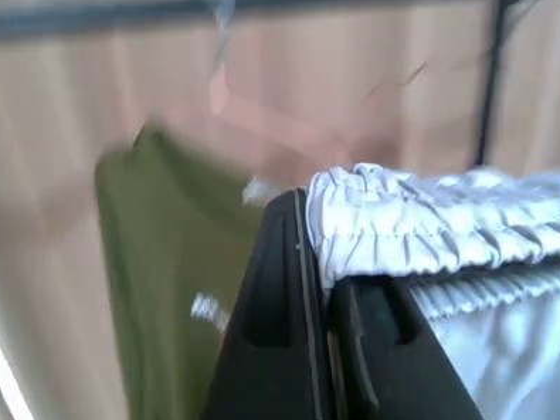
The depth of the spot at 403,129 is 0.793 m.
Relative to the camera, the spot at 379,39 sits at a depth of 0.710 m.
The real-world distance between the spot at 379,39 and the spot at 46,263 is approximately 0.582 m.
